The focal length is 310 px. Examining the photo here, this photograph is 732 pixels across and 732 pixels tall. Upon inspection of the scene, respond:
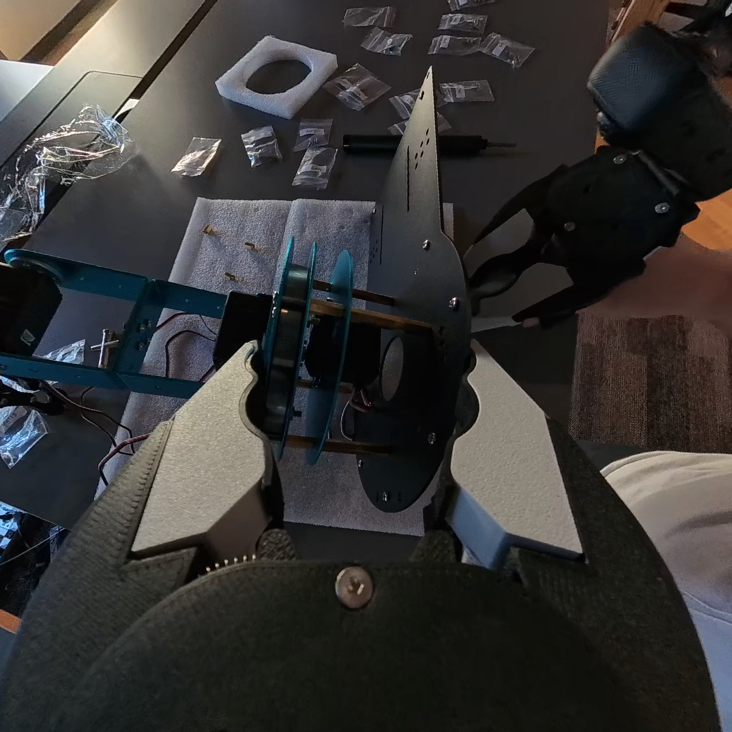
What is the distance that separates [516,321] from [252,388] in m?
0.188

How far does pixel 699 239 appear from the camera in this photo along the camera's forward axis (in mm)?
1506

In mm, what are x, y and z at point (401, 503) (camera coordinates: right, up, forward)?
(16, -64, 145)

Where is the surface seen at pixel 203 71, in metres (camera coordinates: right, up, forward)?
(-0.228, 0.412, 0.441)

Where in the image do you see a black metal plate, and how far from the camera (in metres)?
(419,317), 0.157 metres

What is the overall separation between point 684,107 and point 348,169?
307 millimetres

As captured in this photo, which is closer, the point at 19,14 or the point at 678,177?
the point at 678,177

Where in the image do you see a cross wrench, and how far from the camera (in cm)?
[105, 346], 29.1 cm

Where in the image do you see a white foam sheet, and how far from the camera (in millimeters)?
(240, 236), 332 millimeters

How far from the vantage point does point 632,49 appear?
0.120m

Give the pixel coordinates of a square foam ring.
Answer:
(277, 74)

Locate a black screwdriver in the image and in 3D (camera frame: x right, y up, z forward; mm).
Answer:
(455, 143), at (98, 243, 346)

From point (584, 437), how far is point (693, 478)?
1.138 m

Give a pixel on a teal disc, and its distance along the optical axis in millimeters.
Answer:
(289, 342), 126 millimeters

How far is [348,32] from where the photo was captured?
450mm

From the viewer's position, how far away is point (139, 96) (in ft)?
1.431

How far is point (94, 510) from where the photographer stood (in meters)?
0.065

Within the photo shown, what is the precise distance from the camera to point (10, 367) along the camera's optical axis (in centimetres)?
13.9

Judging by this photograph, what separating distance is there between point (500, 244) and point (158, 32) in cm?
64.8

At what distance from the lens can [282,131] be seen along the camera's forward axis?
1.275 ft

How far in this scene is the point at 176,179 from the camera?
371 millimetres

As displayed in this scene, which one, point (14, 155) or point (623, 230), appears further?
point (14, 155)
